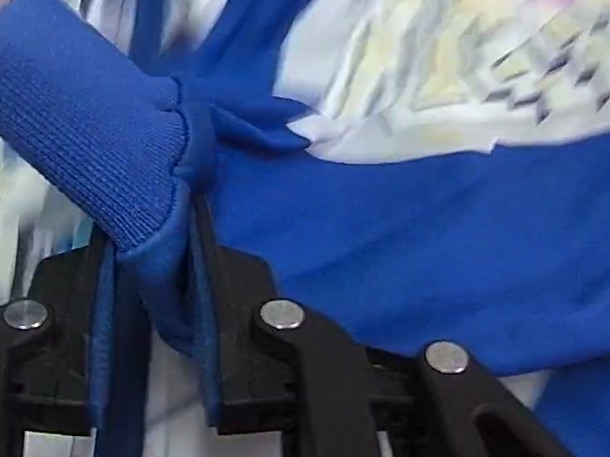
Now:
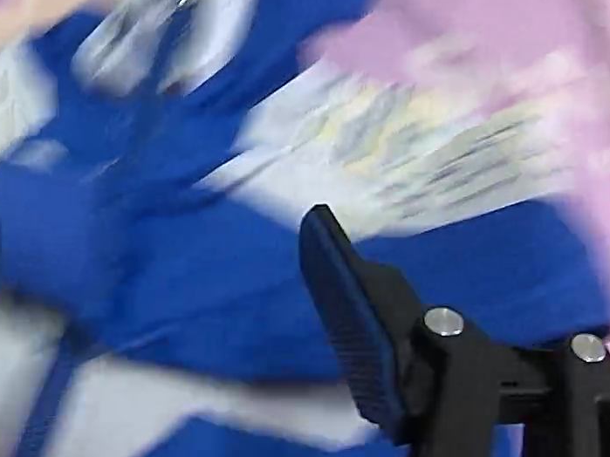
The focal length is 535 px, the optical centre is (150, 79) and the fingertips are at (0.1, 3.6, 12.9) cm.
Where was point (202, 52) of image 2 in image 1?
out of view
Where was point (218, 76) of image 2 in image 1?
[230, 7]
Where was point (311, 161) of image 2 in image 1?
[375, 94]
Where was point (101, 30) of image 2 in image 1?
out of view
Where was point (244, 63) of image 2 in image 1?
out of view
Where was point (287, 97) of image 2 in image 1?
[320, 16]
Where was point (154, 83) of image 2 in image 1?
[153, 38]
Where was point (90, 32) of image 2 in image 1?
out of view
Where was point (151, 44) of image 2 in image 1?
out of view
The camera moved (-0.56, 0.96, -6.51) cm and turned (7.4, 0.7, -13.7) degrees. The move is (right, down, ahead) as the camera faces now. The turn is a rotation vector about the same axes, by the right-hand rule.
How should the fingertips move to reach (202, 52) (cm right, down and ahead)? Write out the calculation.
Match in image 1: out of view, so can't triangulate
Depth ~ 28.9 cm
Right of the camera = (x - centre x) * depth / focal length = (202 - 150) * 28.9 / 535 = 2.8 cm
Down from the camera = (y - centre y) * depth / focal length = (52 - 79) * 28.9 / 535 = -1.5 cm
Offset = (right, down, depth) - fingertips = (2.8, -1.5, 28.9) - (0.1, 3.6, 12.9) = (2.7, -5.1, 16.0) cm
If I closed now, would that point be between the fingertips? no
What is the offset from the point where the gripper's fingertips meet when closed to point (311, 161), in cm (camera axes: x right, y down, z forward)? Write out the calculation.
Match in image 1: (375, 94)
Lens distortion: large, but it mostly cancels out here
With the camera's turn undone = (375, 94) rotated by (-7.4, -0.7, 13.7) degrees = (353, 216)
Shift in y = 216 - 161 = 55 px
Pixels from centre = 216 - 79 = 137 px
Depth = (focal length * move down - pixels from centre * move ahead) / shift = (535 * 0.96 - 137 * (-6.51)) / 55 = (513.6 - (-891.87)) / 55 = 1405.47 / 55 = 25.6 cm
Right of the camera ~ 8.1 cm
Down from the camera ~ 4.1 cm
Offset = (right, down, depth) - fingertips = (8.1, 4.1, 25.6) - (0.1, 3.6, 12.9) = (8.0, 0.5, 12.7) cm
If I closed now, would that point be between the fingertips? no
